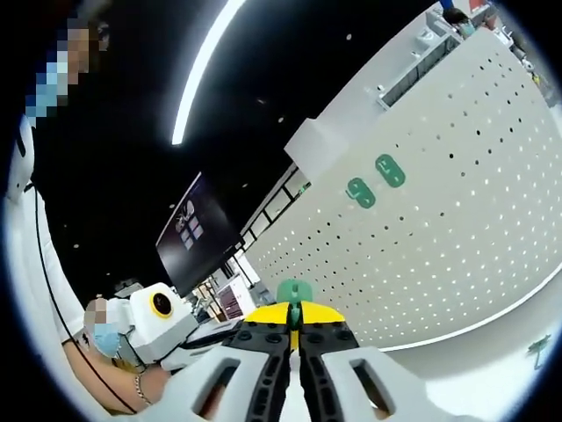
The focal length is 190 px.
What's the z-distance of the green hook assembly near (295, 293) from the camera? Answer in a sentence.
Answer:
From where the picture was taken, the green hook assembly near (295, 293) is about 4.8 in away.
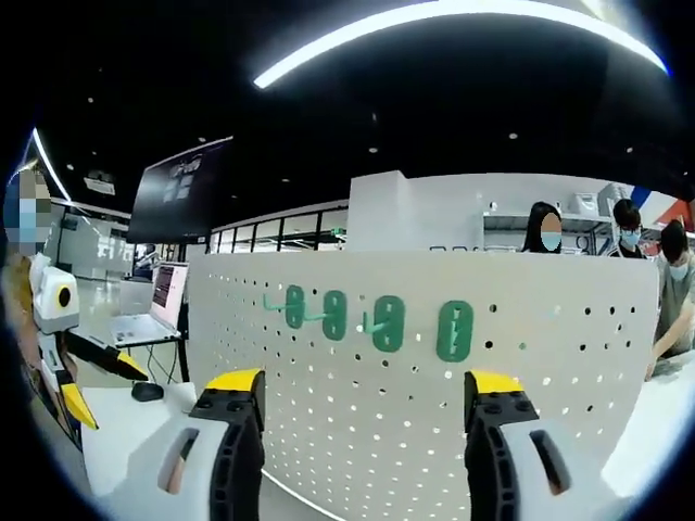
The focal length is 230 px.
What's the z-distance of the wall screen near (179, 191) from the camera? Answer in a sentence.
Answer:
From where the picture was taken, the wall screen near (179, 191) is about 22.5 in away.
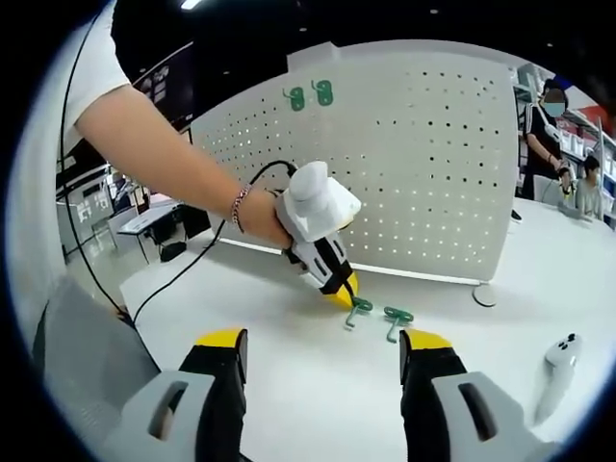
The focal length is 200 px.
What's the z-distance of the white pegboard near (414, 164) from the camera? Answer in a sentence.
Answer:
From where the picture was taken, the white pegboard near (414, 164) is about 10.1 in away.
